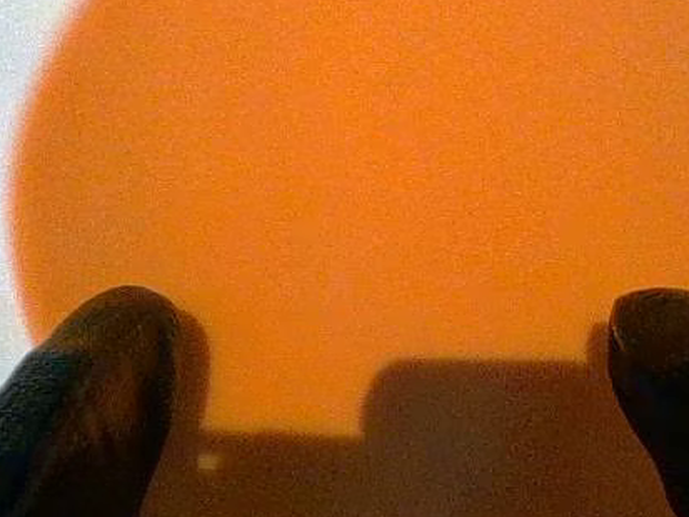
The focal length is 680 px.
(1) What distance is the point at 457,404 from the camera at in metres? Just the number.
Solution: 0.11
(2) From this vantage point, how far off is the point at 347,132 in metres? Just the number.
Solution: 0.12
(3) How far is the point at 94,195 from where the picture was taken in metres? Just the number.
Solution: 0.11
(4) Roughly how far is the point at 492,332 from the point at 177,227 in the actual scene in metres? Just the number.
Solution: 0.05
